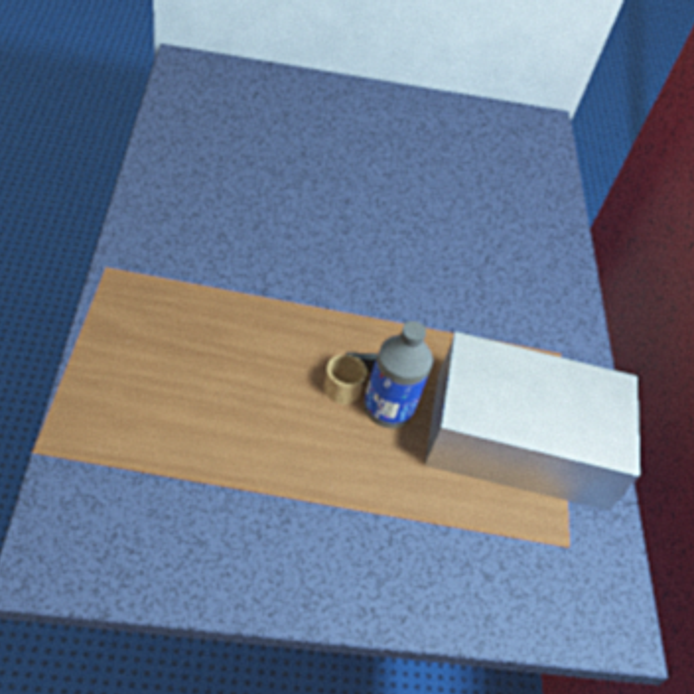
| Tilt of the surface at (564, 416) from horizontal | 0° |
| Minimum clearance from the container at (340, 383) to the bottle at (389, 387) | 0.3in |
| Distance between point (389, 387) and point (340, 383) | 3.1in |
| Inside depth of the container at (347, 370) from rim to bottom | 1.7in |
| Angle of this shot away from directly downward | 39° |
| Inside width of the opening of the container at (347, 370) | 1.9in |
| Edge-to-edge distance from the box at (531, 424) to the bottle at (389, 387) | 1.1in |
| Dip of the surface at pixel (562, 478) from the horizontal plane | 90° |
